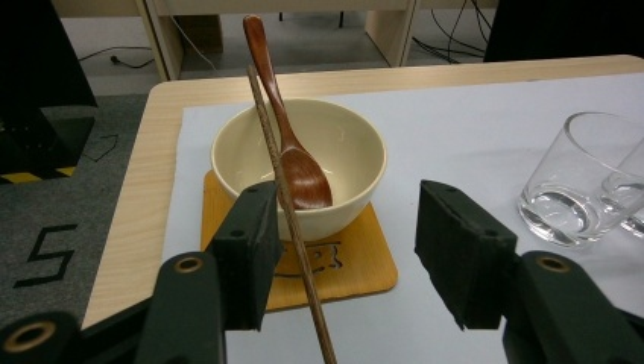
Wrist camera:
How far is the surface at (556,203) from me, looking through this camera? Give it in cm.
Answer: It's 24.6 cm away.
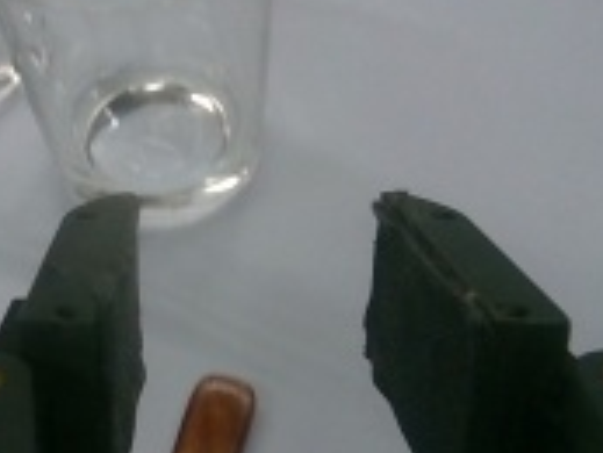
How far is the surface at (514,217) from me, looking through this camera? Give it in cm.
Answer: It's 22.8 cm away.
